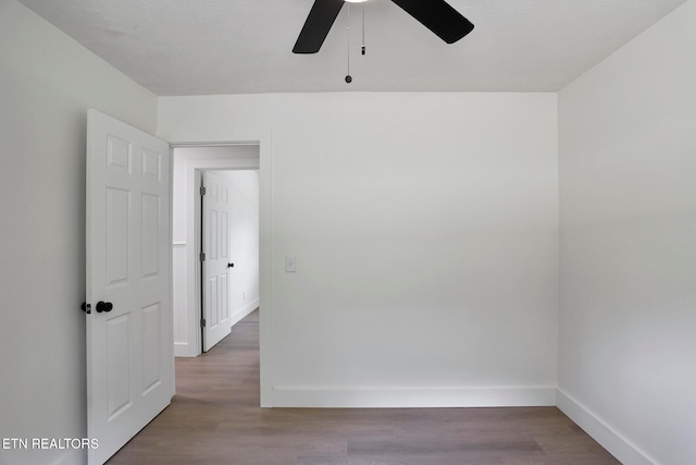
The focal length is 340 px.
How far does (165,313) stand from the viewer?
2.56 metres

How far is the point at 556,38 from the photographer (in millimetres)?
1856

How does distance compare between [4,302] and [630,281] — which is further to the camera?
[630,281]

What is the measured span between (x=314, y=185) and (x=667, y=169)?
6.62 feet

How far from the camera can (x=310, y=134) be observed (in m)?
2.58

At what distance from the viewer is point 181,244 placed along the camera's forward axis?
11.8ft

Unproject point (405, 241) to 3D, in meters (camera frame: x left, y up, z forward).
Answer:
(-0.43, -0.06, 2.57)

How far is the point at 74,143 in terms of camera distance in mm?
1862

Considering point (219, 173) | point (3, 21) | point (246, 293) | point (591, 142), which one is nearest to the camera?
point (3, 21)

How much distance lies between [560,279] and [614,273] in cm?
52

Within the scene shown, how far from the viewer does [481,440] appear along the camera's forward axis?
7.00 ft

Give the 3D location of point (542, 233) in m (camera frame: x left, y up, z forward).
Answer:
(-1.44, -0.01, 2.55)

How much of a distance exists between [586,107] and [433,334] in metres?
1.86

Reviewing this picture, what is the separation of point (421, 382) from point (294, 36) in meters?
2.43

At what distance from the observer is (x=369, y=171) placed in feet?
8.44

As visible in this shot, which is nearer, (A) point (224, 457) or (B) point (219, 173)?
(A) point (224, 457)

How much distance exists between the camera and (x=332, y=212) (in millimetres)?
2566

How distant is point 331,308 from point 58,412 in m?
1.62

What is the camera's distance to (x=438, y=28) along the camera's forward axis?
1.33m

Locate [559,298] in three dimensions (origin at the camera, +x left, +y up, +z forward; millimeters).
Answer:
(-1565, -491, 2547)

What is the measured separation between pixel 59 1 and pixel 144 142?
2.79 feet

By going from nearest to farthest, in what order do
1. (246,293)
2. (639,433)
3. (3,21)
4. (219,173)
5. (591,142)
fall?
(3,21)
(639,433)
(591,142)
(219,173)
(246,293)
